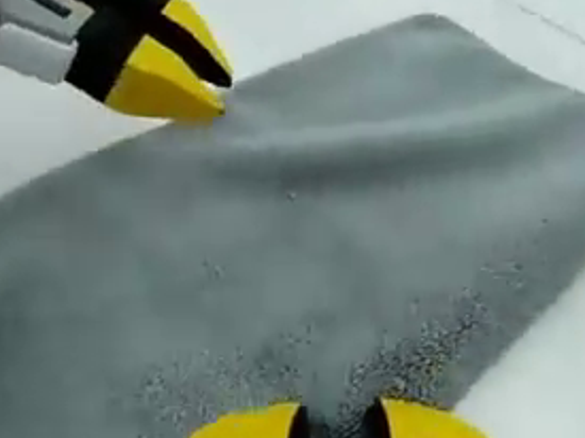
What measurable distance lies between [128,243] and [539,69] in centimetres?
27.2

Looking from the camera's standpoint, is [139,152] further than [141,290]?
Yes

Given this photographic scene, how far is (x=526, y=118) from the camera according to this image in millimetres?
198

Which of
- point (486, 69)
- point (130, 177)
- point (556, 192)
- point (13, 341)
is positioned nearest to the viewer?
point (13, 341)

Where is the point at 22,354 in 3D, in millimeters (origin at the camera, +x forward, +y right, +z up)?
(143, -103, -51)

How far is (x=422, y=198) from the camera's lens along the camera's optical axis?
0.17m

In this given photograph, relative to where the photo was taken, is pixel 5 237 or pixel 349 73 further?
pixel 349 73

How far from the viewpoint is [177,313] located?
15.5cm

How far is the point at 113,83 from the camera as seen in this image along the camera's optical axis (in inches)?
5.98

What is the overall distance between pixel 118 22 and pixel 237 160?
0.261 feet

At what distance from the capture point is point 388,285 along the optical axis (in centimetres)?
15.2

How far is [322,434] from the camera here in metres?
0.12

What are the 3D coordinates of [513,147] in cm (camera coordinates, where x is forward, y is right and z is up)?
(18.6, 10.0, 3.2)

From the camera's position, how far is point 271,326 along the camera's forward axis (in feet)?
0.49

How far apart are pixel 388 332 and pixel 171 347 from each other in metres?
0.07

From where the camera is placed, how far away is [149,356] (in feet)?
0.48

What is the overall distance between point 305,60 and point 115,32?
0.443 feet

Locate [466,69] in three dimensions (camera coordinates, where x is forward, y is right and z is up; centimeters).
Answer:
(23.9, 10.1, 8.8)

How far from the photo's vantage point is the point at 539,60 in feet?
0.88

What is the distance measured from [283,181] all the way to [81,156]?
10.9 cm

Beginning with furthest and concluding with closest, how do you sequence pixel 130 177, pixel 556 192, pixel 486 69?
pixel 486 69 > pixel 130 177 > pixel 556 192

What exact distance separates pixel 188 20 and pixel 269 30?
0.372 ft
